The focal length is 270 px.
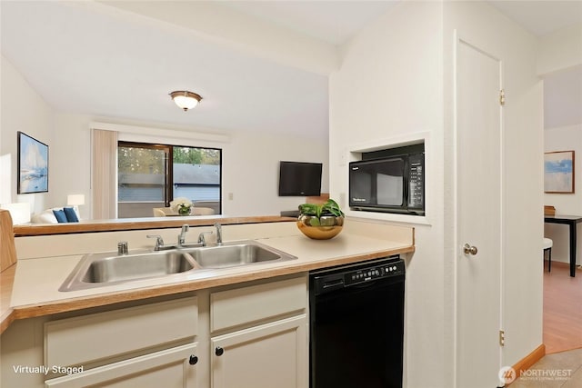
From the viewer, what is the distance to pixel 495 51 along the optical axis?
152 centimetres

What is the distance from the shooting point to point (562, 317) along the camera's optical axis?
240 cm

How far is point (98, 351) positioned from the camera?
0.80m

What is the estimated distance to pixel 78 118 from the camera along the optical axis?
13.7 feet

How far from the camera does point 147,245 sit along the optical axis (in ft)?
4.63

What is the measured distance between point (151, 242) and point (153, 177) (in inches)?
152

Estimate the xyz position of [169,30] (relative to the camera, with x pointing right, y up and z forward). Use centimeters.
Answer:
(-66, 89, 146)

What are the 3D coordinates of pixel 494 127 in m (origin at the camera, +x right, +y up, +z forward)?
(1.14, 0.37, 1.51)

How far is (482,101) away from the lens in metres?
1.46

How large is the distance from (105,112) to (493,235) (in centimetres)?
485

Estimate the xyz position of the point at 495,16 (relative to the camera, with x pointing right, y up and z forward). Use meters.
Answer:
(1.17, 1.01, 1.54)

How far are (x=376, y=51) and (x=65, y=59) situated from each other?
2574mm

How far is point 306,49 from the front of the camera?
72.7 inches

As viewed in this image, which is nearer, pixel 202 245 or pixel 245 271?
pixel 245 271

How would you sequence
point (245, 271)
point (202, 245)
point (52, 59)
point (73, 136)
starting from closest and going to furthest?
1. point (245, 271)
2. point (202, 245)
3. point (52, 59)
4. point (73, 136)

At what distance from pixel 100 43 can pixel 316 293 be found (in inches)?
93.8

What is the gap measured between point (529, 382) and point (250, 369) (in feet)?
5.77

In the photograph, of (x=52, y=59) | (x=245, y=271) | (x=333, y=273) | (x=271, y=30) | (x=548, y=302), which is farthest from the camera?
(x=548, y=302)

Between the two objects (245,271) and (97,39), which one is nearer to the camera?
(245,271)

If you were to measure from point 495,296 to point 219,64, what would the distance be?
104 inches

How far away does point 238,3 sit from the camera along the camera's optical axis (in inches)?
60.4

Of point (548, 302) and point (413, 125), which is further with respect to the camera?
point (548, 302)

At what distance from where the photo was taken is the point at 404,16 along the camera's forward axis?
150cm
